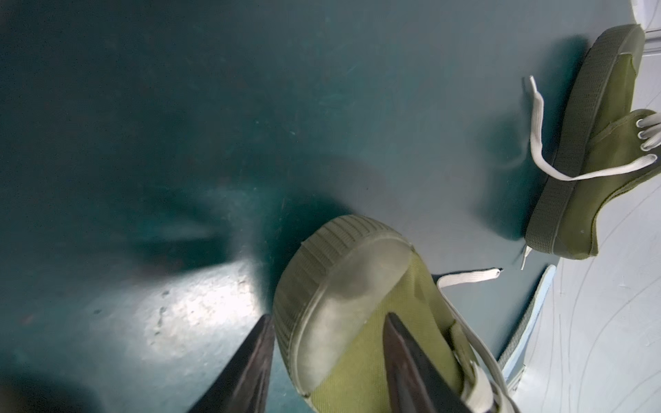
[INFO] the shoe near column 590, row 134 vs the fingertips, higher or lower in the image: higher
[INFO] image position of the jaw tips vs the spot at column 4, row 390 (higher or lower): higher
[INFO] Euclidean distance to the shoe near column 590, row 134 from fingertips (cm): 35
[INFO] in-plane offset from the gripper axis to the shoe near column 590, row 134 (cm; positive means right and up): 29, 3
